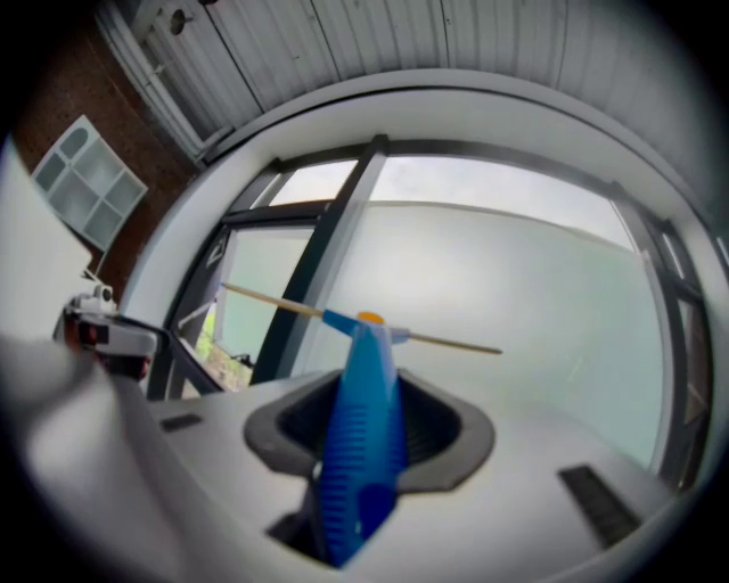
Is the blue handle near (365,397) nearer the camera than the spot at pixel (411,132) is? (Y/N)
Y

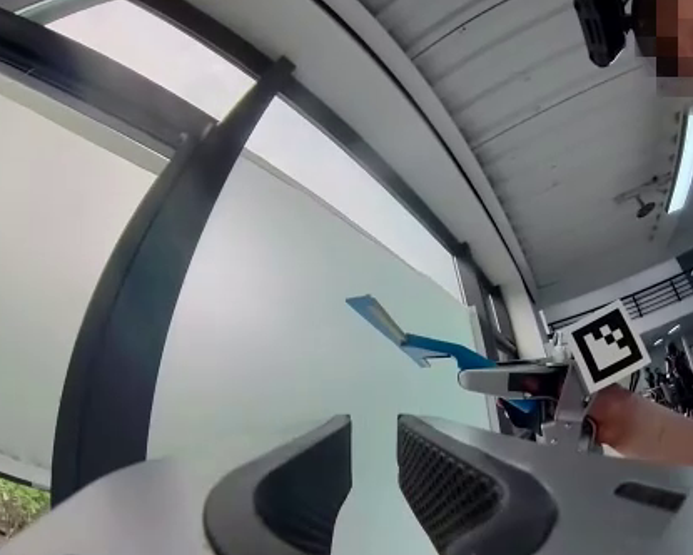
Is the spot at pixel (548,492) nearer the camera than the spot at pixel (359,326) is? (Y/N)
Y

